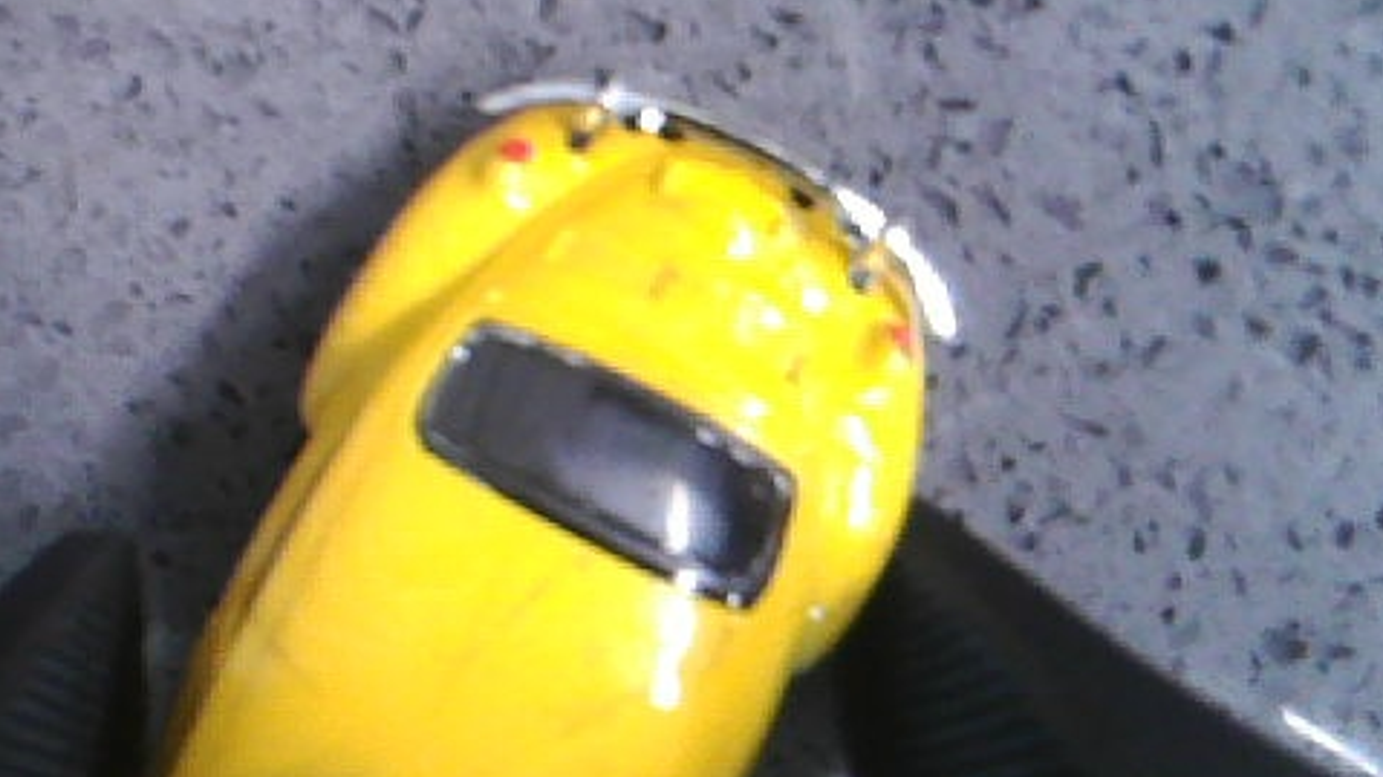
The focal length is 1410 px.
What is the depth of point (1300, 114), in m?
0.12
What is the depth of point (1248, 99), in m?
0.12
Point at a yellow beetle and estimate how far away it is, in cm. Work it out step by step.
Position in the image: (593, 495)
Endpoints: (282, 490), (780, 690)
Span in pixels = √((780 - 282)² + (690 - 490)²) = 537 px
Real span ≈ 3.8 cm
Depth = focal length × real span / span in pixels = 1410 × 3.8 / 537 = 10.0 cm
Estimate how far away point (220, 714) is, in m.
0.09
